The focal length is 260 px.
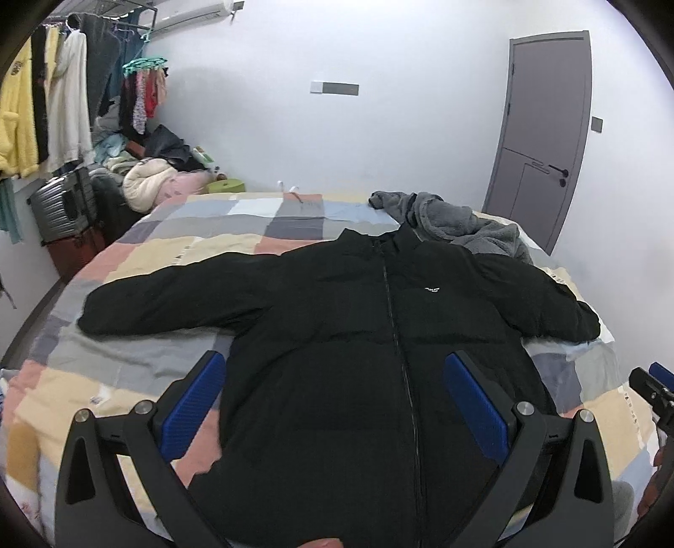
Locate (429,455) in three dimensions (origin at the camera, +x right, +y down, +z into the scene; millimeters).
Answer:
(112, 210, 237)

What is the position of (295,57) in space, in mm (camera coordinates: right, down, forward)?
(-272, -1544, 1315)

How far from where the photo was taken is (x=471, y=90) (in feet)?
4.598

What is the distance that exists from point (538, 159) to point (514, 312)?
1552mm

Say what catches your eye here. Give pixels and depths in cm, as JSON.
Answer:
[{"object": "jacket", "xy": [371, 337], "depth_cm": 41.7}]

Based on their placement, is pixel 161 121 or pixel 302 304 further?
pixel 161 121

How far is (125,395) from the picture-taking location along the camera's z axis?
0.983 feet

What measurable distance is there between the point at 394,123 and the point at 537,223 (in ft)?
4.073

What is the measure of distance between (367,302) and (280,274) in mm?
188

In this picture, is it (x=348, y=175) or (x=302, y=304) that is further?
(x=348, y=175)

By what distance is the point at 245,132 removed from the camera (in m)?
1.633

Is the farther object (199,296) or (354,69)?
(354,69)

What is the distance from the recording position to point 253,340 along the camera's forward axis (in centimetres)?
40.6

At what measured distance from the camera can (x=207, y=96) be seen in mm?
1421

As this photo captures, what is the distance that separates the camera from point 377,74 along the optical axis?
4.602 feet

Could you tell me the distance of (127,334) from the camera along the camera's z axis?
1.251 feet

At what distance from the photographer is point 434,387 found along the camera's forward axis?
326 mm

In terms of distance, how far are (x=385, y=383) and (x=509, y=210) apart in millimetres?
1958
